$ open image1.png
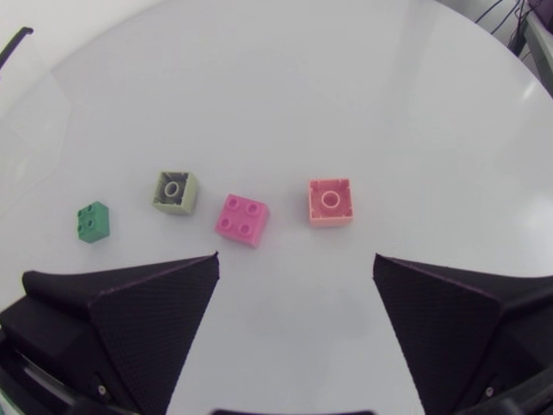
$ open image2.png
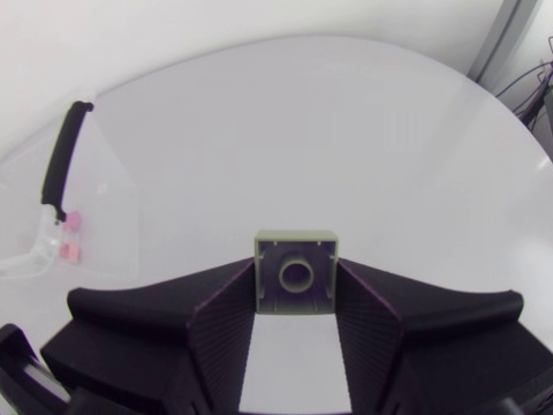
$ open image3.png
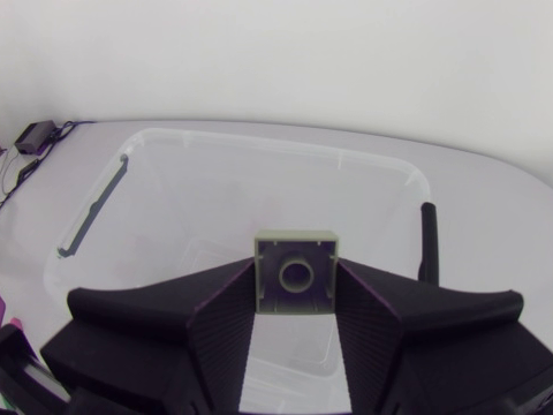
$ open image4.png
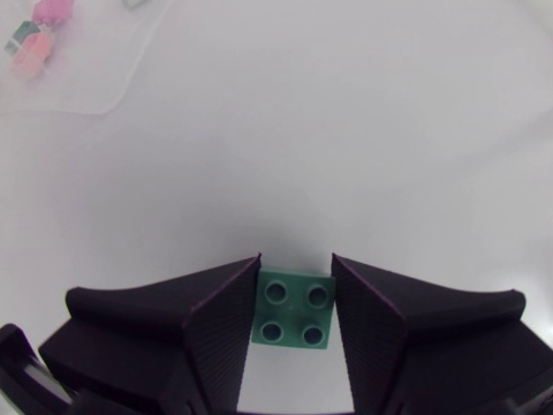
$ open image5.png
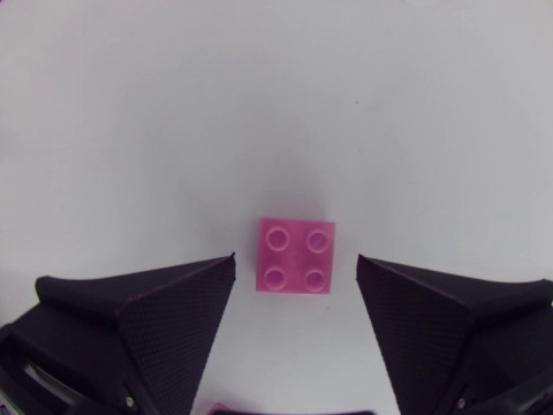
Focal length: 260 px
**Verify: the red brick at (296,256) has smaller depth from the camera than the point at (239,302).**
yes

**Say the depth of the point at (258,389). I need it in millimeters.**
123

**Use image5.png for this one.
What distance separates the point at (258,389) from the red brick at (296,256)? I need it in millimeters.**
88

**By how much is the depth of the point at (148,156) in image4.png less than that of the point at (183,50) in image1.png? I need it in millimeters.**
189

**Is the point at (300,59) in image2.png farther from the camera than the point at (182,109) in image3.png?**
no

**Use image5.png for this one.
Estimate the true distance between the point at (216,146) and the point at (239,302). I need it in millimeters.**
78

